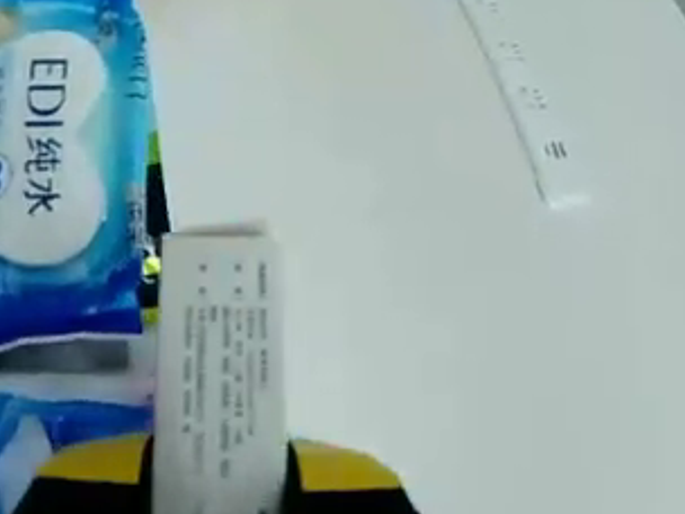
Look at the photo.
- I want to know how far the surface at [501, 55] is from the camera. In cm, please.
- 33.4 centimetres
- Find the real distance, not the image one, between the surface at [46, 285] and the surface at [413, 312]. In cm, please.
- 17.8 centimetres
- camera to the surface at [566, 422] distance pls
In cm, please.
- 28.0 centimetres
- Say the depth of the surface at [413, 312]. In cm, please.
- 25.0 centimetres
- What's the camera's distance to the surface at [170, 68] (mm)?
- 230 millimetres
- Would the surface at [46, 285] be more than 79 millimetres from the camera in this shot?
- Yes
